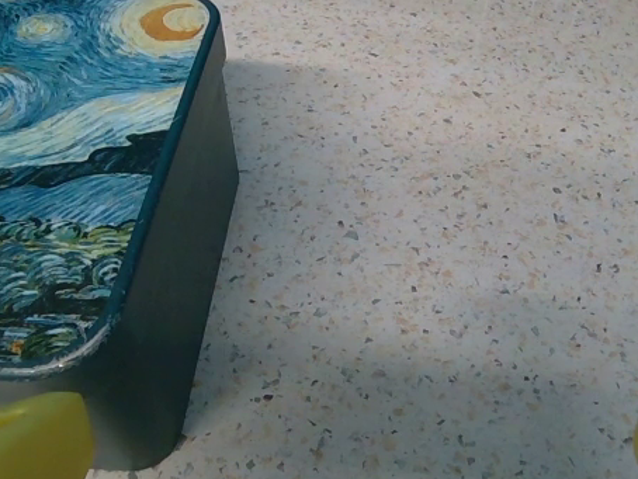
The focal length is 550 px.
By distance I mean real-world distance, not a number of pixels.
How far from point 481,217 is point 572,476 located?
0.099 meters

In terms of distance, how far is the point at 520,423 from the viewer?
0.169 metres

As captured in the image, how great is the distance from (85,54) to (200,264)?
2.69 inches

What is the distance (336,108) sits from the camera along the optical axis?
25.6 centimetres

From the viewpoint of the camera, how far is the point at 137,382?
0.127 m

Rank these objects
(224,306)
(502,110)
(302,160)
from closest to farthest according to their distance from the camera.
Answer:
(224,306), (302,160), (502,110)

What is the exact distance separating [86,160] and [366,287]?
104mm

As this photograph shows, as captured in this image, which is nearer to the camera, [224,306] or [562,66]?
[224,306]

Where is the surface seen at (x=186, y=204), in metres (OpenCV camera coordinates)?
(-0.035, -0.009, 0.149)

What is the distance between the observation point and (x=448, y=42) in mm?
289

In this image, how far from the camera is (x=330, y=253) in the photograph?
0.207 metres

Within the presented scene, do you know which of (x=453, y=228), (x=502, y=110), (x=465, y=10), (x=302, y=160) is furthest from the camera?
(x=465, y=10)

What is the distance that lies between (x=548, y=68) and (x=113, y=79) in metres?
0.222

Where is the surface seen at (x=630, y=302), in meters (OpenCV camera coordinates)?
(0.114, 0.023, 0.194)

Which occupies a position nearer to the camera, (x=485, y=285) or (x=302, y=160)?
(x=485, y=285)

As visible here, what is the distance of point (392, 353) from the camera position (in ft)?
0.601

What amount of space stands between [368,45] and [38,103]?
18.6cm

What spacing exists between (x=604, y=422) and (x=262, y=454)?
107mm

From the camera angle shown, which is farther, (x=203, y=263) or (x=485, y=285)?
(x=485, y=285)

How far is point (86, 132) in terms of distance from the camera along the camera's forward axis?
137 millimetres

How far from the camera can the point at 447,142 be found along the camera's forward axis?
24.3 centimetres

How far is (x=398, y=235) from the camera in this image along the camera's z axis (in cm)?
21.2

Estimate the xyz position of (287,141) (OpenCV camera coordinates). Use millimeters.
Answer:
(-14, -44, 243)
